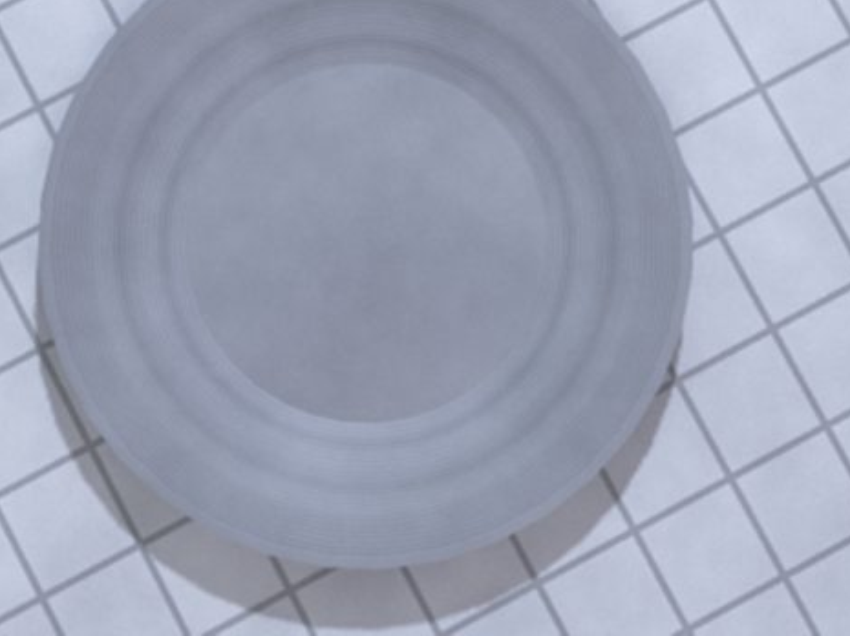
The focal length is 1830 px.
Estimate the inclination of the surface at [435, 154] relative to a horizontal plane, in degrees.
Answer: 0 deg.
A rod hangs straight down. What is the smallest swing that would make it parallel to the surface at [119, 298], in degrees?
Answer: 66 deg.
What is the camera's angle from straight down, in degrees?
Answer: 2 deg.
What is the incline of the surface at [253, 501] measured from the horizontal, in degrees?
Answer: 24 deg.
